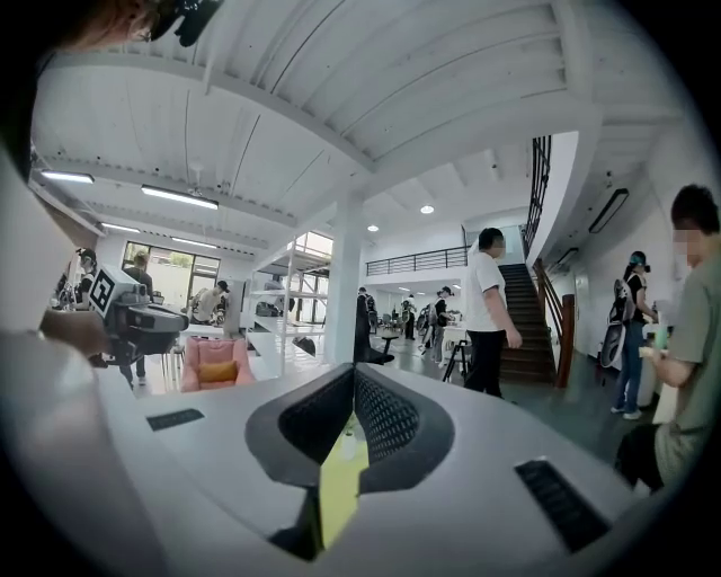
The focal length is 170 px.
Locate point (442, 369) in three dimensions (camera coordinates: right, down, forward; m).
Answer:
(1.543, 1.585, 2.681)

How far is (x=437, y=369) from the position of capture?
2.70m

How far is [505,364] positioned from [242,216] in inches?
219.05

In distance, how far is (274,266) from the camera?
8.041 feet

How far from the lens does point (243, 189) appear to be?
6.931 ft

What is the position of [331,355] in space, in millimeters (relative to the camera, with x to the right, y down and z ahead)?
(-254, 750, 1627)

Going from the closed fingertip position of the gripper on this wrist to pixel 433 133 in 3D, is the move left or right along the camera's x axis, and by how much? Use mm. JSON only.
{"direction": "right", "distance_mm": 687}

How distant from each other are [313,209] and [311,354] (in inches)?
95.52

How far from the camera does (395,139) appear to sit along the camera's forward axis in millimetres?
1321

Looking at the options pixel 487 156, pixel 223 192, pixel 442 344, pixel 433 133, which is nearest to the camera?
pixel 433 133

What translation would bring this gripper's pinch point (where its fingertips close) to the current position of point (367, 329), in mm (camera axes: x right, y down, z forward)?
(129, 484, 1741)

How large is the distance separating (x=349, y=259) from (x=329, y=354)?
1.02 m

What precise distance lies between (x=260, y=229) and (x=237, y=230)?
0.71 meters

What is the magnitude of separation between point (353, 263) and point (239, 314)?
17.398 feet

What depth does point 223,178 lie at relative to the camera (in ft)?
5.87

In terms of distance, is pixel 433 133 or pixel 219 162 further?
pixel 219 162

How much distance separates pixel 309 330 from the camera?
73.28 inches

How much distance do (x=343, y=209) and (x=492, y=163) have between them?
5.71m

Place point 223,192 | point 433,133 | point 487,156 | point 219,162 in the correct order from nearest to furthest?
point 433,133
point 219,162
point 223,192
point 487,156

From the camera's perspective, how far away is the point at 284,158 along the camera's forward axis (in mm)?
1600

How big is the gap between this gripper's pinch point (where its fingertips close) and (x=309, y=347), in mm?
3071

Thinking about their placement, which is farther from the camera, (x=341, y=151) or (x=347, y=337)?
(x=347, y=337)

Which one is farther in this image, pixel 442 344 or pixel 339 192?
pixel 442 344

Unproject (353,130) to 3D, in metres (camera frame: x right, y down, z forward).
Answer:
(-0.034, -1.401, 1.260)

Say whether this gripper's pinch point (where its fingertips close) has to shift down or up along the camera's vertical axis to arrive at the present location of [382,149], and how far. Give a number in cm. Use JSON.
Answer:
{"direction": "up", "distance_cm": 140.5}

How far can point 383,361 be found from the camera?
190.8 cm

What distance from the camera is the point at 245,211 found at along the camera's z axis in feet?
7.88
